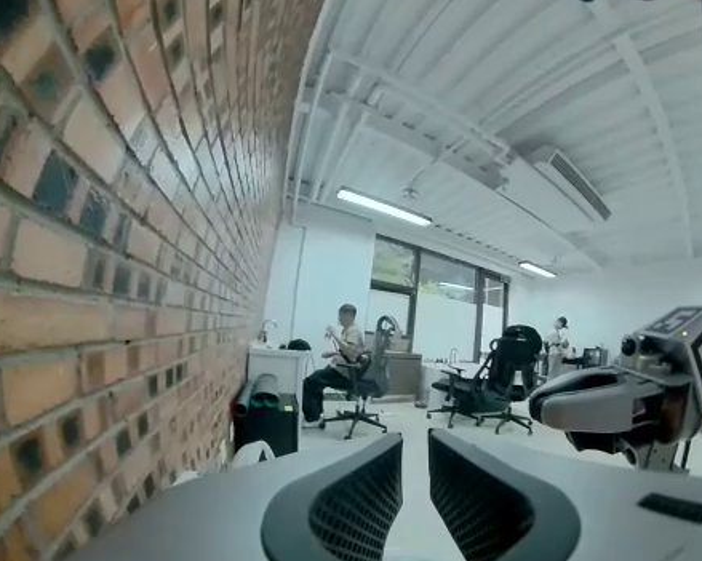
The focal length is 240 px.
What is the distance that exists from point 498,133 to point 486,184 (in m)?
0.630

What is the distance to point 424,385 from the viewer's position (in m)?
3.246

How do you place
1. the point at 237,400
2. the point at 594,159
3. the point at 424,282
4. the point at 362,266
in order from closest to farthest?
the point at 237,400 < the point at 594,159 < the point at 362,266 < the point at 424,282

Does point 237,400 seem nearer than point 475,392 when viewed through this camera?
Yes

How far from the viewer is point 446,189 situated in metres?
2.893

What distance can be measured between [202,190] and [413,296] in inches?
151.75

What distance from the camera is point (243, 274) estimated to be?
4.666ft

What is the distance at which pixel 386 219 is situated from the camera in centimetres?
383.2

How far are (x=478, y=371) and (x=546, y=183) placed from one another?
7.431 feet

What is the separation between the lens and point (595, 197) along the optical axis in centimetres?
173.4

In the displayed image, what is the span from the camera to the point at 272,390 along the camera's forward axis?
155.9 centimetres

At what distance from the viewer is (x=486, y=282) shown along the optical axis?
4381mm

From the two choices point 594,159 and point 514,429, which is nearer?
point 594,159

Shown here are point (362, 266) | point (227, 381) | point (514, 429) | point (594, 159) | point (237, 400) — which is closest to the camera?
point (227, 381)

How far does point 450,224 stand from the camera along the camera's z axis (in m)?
3.834

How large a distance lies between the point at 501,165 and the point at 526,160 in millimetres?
252

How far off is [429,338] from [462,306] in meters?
1.016

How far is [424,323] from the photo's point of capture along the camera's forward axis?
4.090 m

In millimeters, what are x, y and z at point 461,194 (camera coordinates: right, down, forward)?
(1403, -1191, 2919)

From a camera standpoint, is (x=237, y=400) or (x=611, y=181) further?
(x=611, y=181)

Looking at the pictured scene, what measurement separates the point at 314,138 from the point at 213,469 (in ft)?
9.057

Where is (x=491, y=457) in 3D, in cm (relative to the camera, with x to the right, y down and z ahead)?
(4.2, 5.6, 5.4)

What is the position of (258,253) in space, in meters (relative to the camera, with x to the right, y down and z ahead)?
(-0.705, -0.211, 1.872)
